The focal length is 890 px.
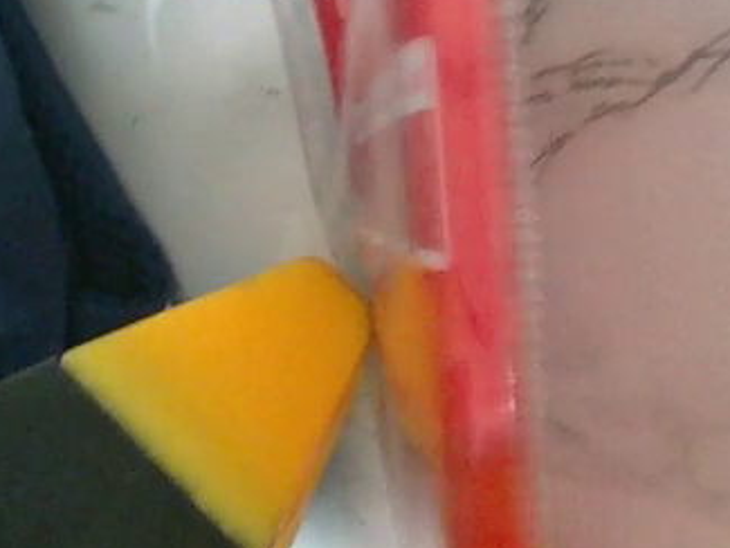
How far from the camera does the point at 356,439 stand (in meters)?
0.16

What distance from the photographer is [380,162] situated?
0.12 m

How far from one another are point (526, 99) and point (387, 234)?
0.086 feet

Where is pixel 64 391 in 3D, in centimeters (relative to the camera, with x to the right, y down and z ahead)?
(-3.6, 1.4, 10.8)

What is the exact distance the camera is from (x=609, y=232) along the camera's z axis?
0.362 ft

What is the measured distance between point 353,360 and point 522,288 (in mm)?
25

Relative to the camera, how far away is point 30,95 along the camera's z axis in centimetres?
18.5

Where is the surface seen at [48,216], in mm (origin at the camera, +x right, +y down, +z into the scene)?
(-62, -11, 174)

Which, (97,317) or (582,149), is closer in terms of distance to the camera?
(582,149)

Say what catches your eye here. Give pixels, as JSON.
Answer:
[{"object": "packet", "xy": [443, 72]}]

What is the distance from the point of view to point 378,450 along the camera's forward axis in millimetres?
153

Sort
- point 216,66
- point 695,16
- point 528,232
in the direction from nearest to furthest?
point 695,16 → point 528,232 → point 216,66

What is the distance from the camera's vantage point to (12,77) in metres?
0.17

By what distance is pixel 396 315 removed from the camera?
122mm

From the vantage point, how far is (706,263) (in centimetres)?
10.2

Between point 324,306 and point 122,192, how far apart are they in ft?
0.26

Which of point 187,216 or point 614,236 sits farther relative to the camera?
point 187,216
